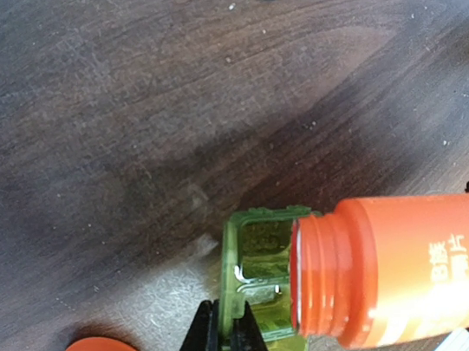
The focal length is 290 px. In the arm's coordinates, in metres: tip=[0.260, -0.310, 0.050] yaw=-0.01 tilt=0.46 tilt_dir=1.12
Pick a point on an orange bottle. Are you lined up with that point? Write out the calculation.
Orange bottle: pixel (389, 270)
Going straight down, the gripper lands at: (223, 313)
Offset right in the picture ≈ 0.037 m
Offset up in the picture ≈ 0.025 m
Picture right, in the arm's axes = (cos(yaw), sin(yaw)) = (cos(-0.01), sin(-0.01)) = (1.000, -0.010)
Picture up, in the arm's axes = (-sin(yaw), cos(yaw)) = (0.010, 1.000)
Move = offset right * picture right + offset up * picture up = 0.037 * (1.000, -0.010) + 0.025 * (0.010, 1.000) = (0.037, 0.025) m
New position = tip + move = (0.260, -0.310) + (0.037, 0.025) = (0.297, -0.285) m
Length of the move = sqrt(0.037^2 + 0.025^2) = 0.045 m
Lined up (within 0.02 m)? 0.045 >= 0.02, so no
